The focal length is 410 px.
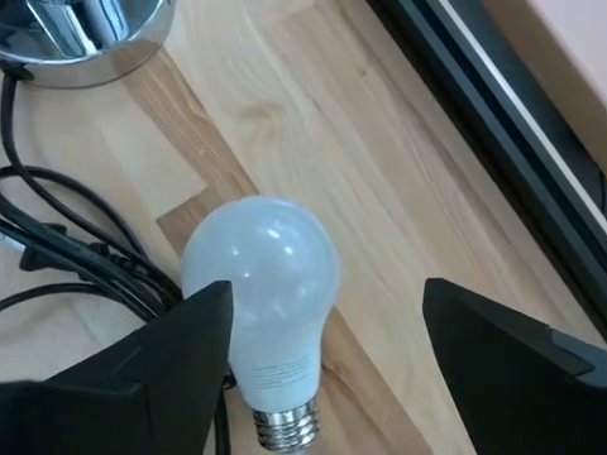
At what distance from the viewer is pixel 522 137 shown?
0.635 feet

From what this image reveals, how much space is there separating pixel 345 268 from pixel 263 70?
10.3 cm

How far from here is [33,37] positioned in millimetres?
168

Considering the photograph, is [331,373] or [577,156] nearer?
[331,373]

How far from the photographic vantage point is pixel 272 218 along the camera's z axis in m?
0.141

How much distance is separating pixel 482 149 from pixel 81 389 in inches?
8.05

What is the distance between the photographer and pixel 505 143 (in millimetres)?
193

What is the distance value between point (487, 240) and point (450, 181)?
34mm

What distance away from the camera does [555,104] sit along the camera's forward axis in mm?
228

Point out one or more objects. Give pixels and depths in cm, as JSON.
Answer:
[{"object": "lightbulb", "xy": [259, 316], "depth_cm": 13.4}]

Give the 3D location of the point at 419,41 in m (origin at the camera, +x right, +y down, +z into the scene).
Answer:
(0.057, -0.091, 0.201)

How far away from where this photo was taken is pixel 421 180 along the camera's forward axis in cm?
20.1

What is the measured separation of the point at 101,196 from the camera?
177 millimetres

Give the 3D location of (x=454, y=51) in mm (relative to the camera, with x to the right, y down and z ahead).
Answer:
(73, -85, 198)

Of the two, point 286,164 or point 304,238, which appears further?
point 286,164

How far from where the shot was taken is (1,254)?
0.167 m

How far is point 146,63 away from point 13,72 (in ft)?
0.181

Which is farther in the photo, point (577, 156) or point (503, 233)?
point (577, 156)
